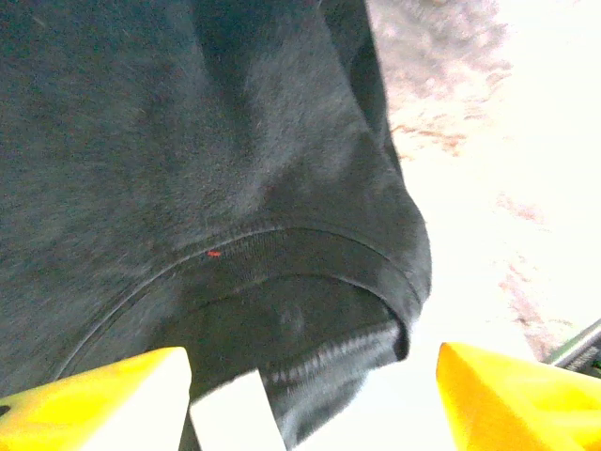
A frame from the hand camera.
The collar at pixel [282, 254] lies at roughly 15.0 centimetres from the camera.
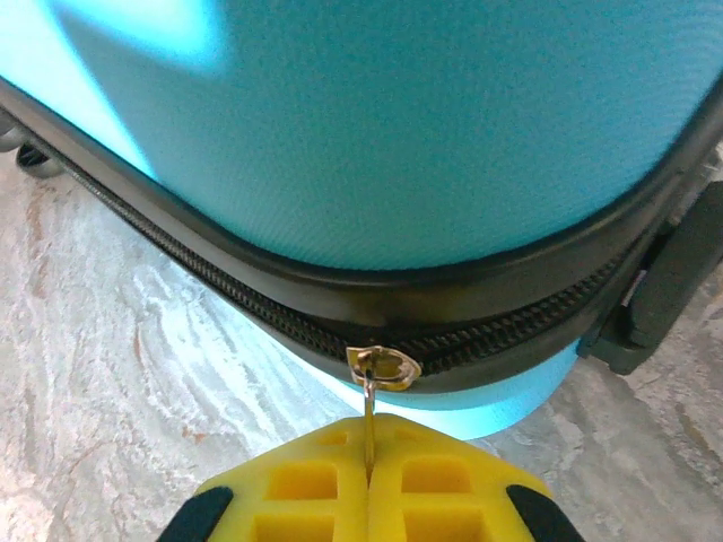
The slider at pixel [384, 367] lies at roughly 7.9 centimetres from the camera.
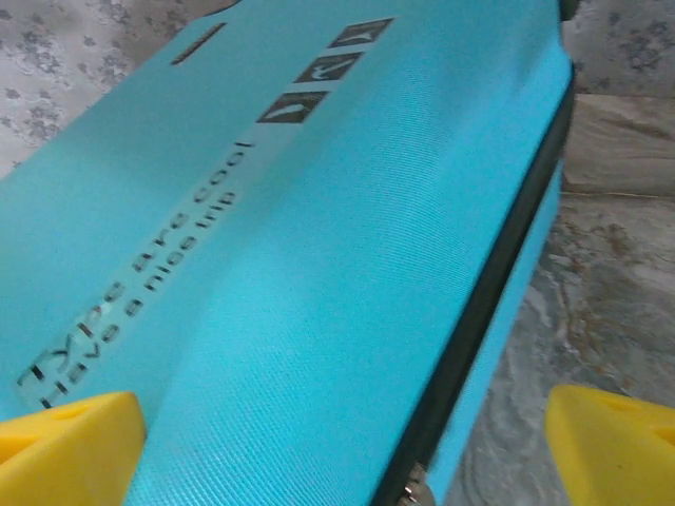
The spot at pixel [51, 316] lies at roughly 13.8 centimetres from the camera.
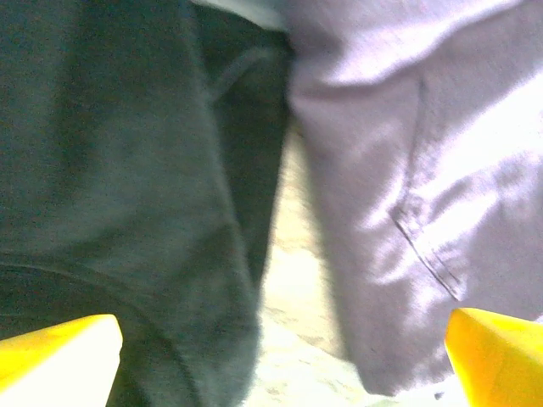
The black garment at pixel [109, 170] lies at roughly 13.7 centimetres from the camera.
